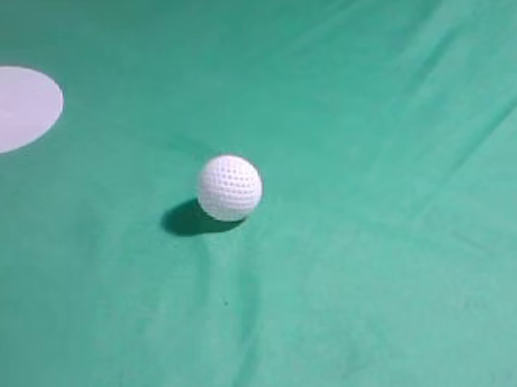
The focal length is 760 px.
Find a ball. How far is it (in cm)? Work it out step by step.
Pixel: (227, 181)
Edges: (229, 155), (229, 220)
Apparent size = 220 - 155 = 65 px
Physical size: about 3.9 cm
Depth = focal length * physical size / apparent size = 760 * 3.9 / 65 = 45.6 cm
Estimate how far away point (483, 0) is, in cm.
68.4
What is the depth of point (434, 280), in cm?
41.9
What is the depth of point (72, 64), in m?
0.694
